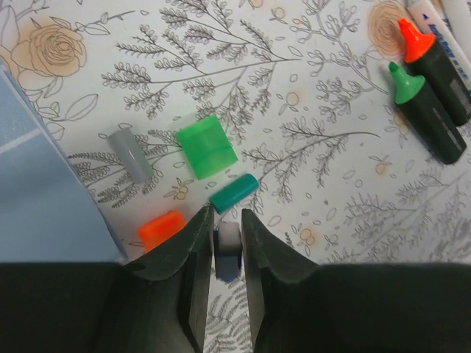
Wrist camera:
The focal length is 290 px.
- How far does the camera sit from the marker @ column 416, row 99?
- 8.0 inches.
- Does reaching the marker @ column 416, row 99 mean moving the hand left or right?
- Right.
